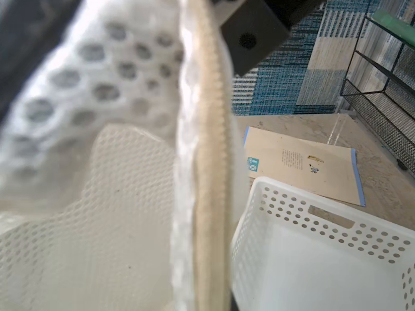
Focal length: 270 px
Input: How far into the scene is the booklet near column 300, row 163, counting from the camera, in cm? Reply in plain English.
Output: The estimated depth of the booklet near column 300, row 163 from the camera is 60.4 cm.
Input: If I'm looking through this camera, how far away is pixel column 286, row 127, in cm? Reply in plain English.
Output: In camera coordinates, pixel column 286, row 127 has a depth of 71.3 cm.
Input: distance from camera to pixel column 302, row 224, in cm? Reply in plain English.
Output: In camera coordinates, pixel column 302, row 224 has a depth of 46.4 cm.
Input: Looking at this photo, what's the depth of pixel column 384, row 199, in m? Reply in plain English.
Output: Seen from the camera, pixel column 384, row 199 lies at a depth of 0.550 m.
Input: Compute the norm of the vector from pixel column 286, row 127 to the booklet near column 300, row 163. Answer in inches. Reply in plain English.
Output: Taking depth into account, pixel column 286, row 127 and the booklet near column 300, row 163 are 5.5 in apart.
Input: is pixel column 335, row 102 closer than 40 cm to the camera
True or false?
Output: False.
